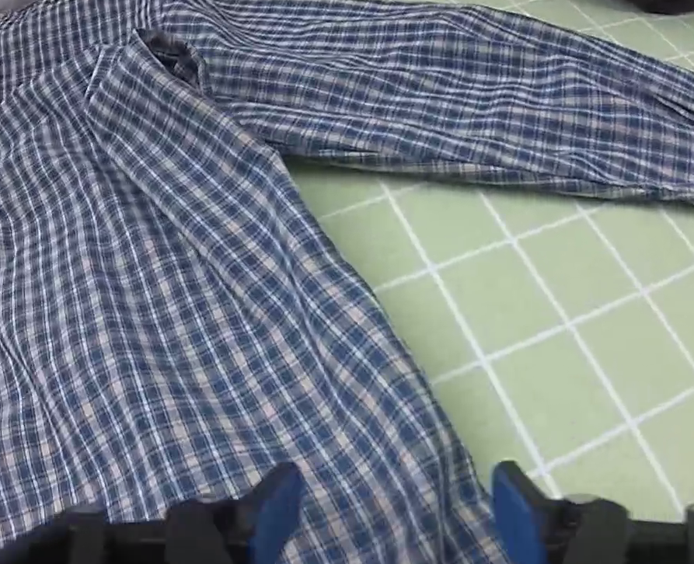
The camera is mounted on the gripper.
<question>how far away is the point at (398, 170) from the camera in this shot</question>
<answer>262 millimeters</answer>
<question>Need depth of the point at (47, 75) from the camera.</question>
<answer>327 millimeters</answer>
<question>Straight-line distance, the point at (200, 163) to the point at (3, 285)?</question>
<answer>119 millimeters</answer>
